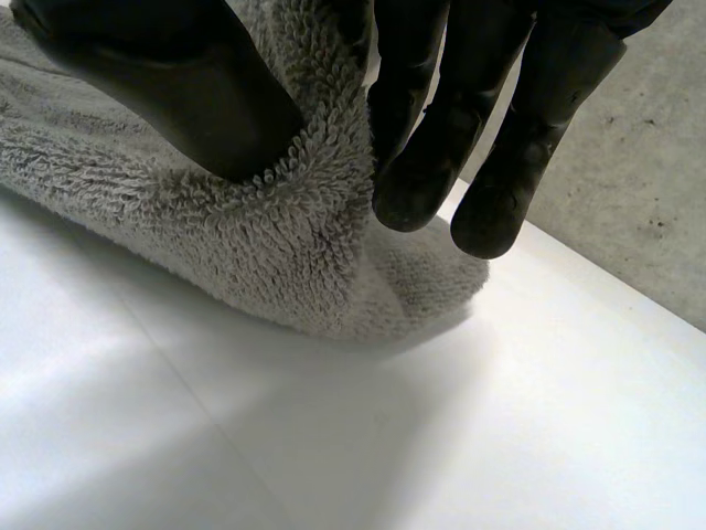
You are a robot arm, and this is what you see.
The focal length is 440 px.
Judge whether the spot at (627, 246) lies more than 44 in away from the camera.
Nope.
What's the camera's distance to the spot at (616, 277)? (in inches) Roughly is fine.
Approx. 21 in.
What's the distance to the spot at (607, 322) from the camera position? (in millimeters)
Approx. 377 mm.
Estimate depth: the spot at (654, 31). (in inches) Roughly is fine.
Approx. 19 in.
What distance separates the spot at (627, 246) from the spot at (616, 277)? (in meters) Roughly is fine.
Approx. 0.04 m.
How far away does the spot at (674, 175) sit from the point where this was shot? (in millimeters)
Approx. 487 mm.
